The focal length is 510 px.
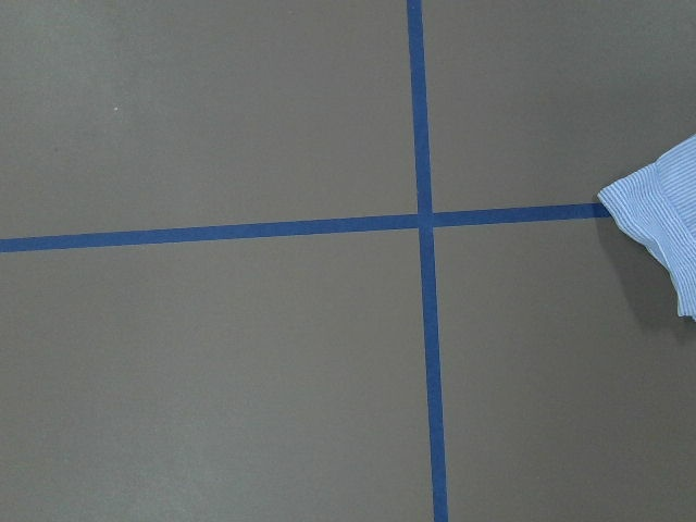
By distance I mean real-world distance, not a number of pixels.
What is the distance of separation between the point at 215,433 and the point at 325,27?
295mm

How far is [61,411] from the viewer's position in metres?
0.371

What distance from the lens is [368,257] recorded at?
1.150ft

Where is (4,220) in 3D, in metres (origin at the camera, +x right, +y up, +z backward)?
(-0.253, 0.032, -0.371)

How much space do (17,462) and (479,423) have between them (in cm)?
34.0

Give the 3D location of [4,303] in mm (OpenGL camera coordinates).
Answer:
(-254, -30, -372)

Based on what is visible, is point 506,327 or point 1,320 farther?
point 1,320

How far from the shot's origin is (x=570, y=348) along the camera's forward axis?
34.2 centimetres

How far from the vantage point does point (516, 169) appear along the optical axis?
34.1cm

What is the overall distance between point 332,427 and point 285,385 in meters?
0.044

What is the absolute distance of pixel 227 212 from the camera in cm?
35.8

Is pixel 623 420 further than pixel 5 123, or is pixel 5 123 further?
pixel 5 123

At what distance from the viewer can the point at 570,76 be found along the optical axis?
0.336 meters

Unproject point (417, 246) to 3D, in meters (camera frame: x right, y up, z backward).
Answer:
(0.047, 0.012, -0.348)

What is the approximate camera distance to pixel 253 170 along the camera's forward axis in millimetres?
355

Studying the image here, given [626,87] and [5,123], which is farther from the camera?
[5,123]

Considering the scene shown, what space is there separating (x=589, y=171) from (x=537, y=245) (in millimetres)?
60

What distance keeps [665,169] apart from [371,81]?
0.663 ft

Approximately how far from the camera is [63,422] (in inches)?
14.63

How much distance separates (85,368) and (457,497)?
28.2 cm

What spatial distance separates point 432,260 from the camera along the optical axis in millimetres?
347
